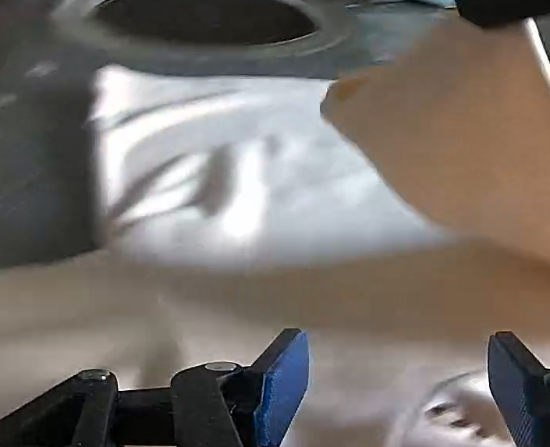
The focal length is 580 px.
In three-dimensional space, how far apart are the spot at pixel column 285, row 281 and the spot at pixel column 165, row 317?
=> 0.057 m.
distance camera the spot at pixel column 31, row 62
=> 0.426 m.
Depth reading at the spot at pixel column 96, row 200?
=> 0.286 m.
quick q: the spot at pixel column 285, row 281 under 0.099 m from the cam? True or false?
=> False.
